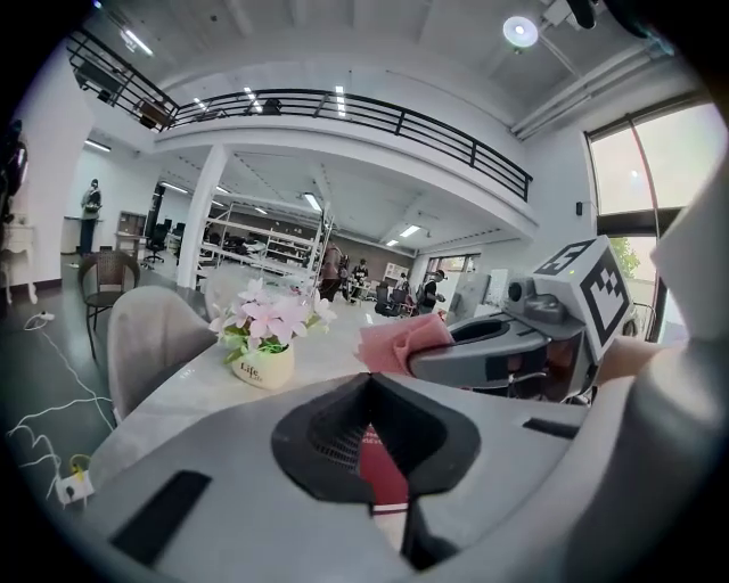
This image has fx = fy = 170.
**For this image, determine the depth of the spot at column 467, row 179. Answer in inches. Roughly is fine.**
80 inches

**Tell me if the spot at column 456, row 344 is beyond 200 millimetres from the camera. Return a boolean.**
false

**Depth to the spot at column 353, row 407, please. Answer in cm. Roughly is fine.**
8 centimetres

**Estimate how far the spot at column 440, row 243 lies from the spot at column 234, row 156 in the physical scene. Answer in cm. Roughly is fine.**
567 centimetres

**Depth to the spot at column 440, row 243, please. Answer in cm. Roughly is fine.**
486 centimetres

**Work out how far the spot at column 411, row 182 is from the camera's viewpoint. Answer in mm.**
2173 millimetres

